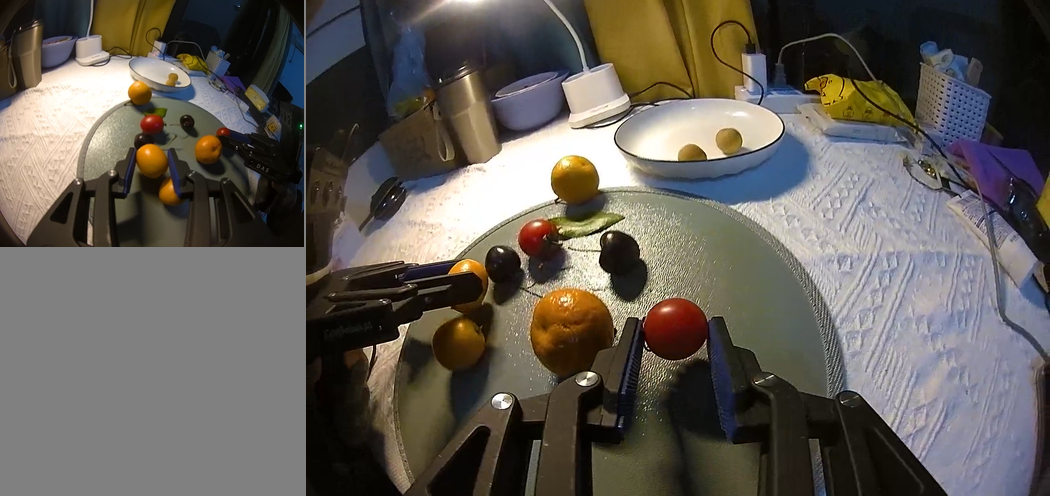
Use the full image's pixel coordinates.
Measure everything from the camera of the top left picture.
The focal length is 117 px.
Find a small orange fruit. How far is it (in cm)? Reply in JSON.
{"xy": [151, 160], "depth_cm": 10.6}
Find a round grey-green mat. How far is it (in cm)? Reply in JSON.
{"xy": [205, 118], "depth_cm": 25.0}
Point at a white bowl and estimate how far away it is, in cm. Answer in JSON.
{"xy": [144, 66], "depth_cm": 32.7}
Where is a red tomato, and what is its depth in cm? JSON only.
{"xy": [223, 131], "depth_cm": 17.9}
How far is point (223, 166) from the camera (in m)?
0.17
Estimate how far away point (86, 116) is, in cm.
16.8
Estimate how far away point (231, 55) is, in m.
0.76
